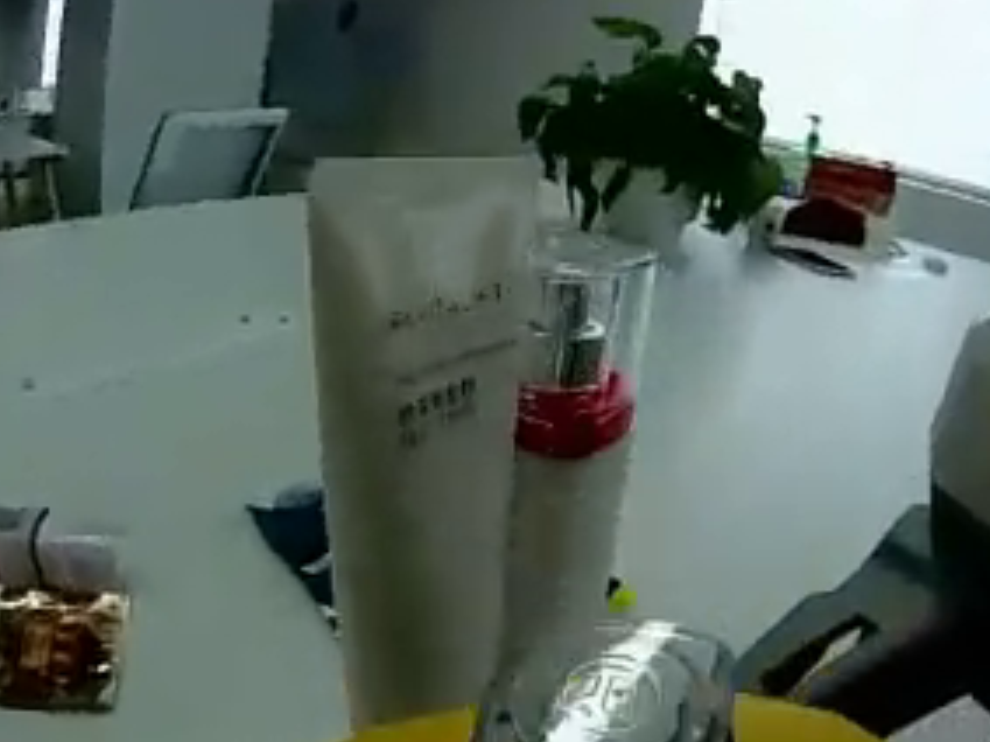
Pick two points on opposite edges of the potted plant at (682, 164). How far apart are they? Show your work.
Physical size ≈ 32.1 cm
Opposite edges: (581, 71), (744, 220)
Apparent size = √((744 - 581)² + (220 - 71)²) = 221 px
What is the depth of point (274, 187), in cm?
337.2
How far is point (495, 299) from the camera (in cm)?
14.8
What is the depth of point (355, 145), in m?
3.084
